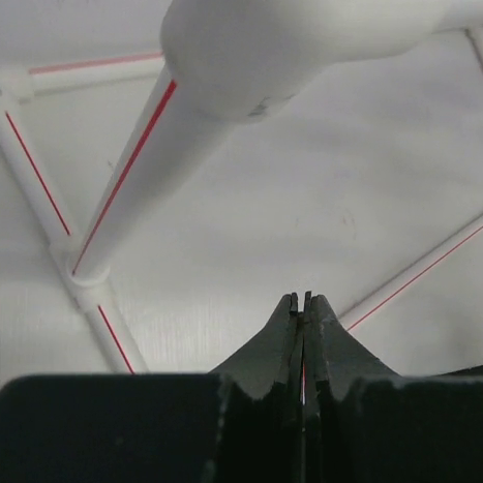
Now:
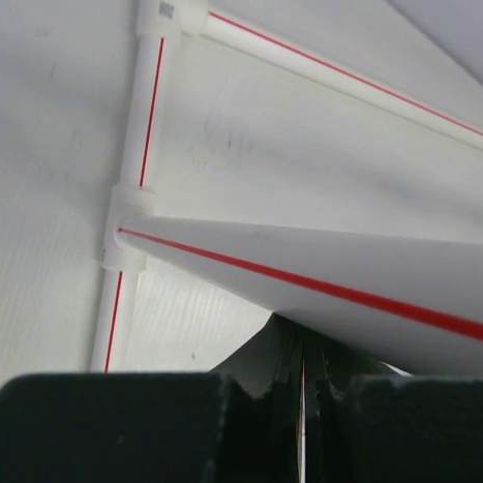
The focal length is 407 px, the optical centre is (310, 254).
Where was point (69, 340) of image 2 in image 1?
out of view
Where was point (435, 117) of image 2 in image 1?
out of view
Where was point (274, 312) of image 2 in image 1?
on the gripper
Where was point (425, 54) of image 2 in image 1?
out of view
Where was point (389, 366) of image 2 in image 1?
on the gripper
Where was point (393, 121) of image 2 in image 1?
out of view
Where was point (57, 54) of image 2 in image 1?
out of view
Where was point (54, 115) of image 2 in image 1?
out of view
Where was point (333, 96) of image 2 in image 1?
out of view
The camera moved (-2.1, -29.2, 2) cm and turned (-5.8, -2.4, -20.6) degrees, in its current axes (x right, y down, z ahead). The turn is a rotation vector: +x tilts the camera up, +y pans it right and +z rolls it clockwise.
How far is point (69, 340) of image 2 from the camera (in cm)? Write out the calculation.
In image 1: out of view, so can't triangulate
Depth by eye ≈ 32.2 cm
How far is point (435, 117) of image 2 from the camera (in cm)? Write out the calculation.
In image 1: out of view, so can't triangulate
Depth by eye ≈ 51.3 cm
